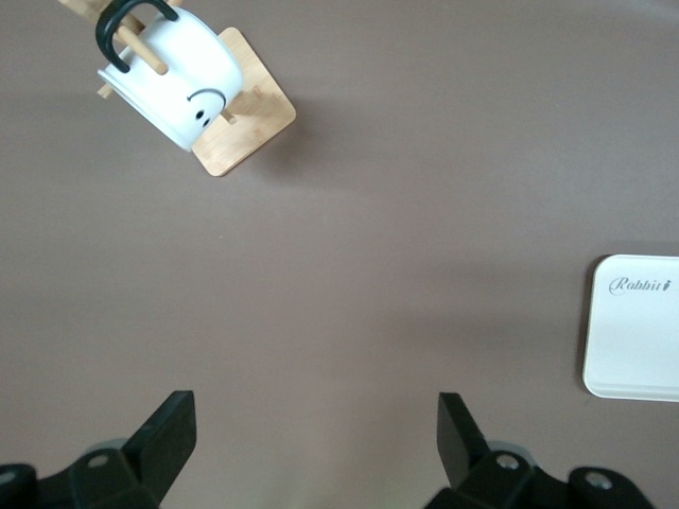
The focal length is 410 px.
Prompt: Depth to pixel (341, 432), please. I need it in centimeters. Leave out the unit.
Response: 66.4

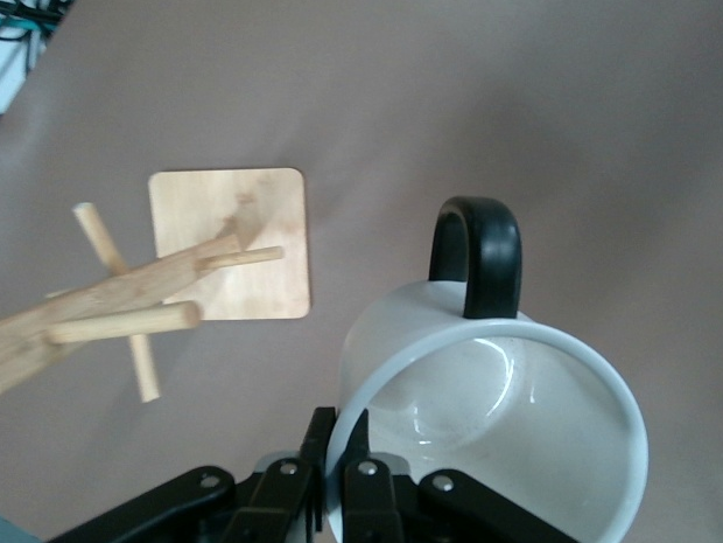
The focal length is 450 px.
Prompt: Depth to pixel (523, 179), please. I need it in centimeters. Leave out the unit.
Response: 47.6

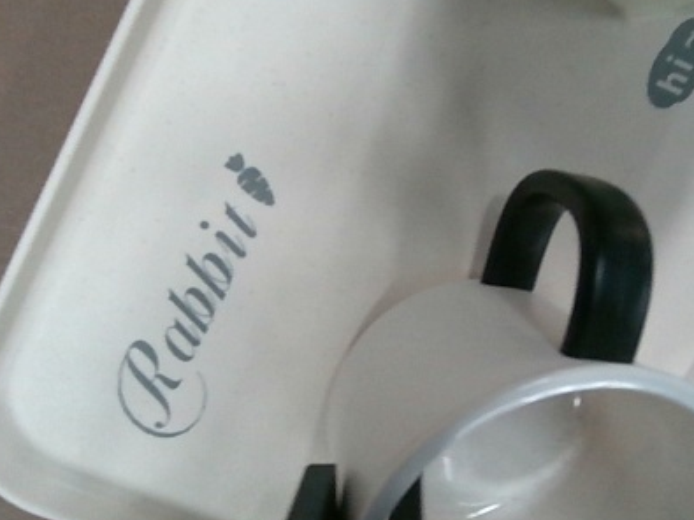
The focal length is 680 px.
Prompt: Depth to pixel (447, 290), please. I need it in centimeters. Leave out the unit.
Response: 20.0

